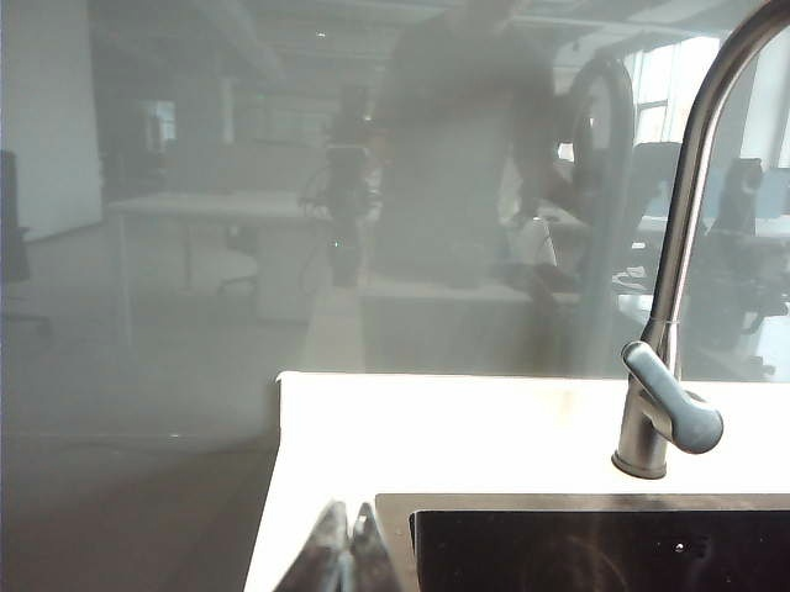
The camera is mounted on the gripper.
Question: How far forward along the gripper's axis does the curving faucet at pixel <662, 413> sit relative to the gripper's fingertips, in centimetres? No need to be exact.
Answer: 28 centimeters ahead.

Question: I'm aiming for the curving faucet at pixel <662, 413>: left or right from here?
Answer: Hmm, right.

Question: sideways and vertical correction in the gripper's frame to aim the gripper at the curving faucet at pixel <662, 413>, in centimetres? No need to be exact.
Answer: Move the gripper 21 centimeters right and 22 centimeters down.

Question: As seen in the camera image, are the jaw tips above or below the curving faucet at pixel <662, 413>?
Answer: In the camera image, the jaw tips are below the curving faucet at pixel <662, 413>.

